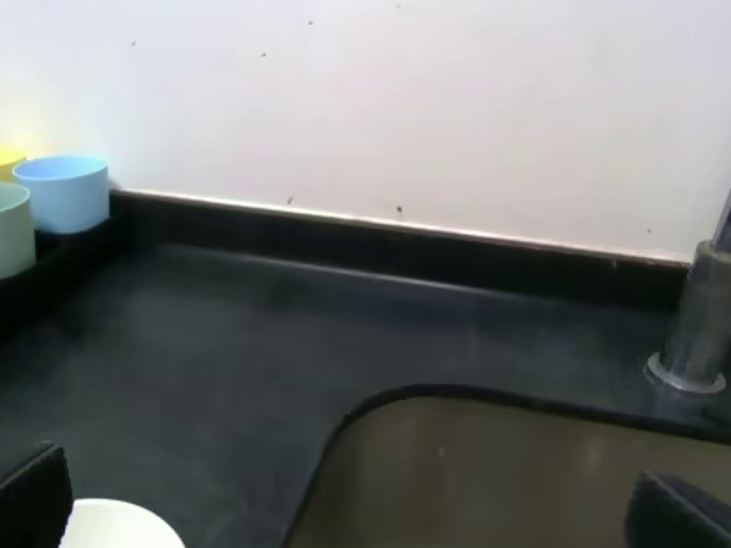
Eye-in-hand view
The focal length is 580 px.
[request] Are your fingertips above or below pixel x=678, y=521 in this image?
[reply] In the image, the fingertips are above pixel x=678, y=521.
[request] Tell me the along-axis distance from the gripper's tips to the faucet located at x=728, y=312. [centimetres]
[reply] 23.3 centimetres ahead.
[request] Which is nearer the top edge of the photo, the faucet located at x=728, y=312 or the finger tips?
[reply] The faucet located at x=728, y=312 is closer to the top edge than the finger tips.
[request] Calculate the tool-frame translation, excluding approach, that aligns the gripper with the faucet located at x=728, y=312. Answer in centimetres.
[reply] It's 22.9 centimetres to the right and 10.8 centimetres down in the gripper's frame.
